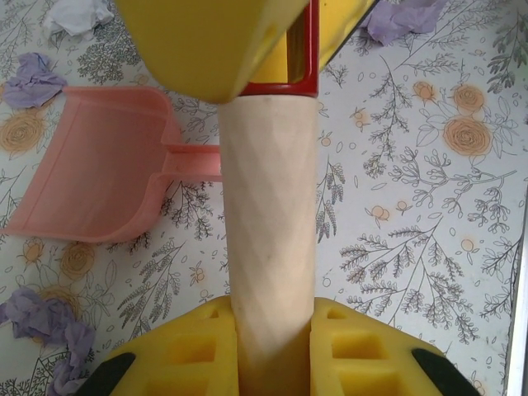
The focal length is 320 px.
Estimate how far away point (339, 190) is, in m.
0.26
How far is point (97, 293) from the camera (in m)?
0.24
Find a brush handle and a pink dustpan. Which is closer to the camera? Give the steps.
Brush handle: pixel (268, 131), depth ≈ 6.5 cm
Pink dustpan: pixel (116, 153), depth ≈ 28.1 cm
Depths: 6.5 < 28.1
Closer: brush handle
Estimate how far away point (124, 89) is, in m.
0.28
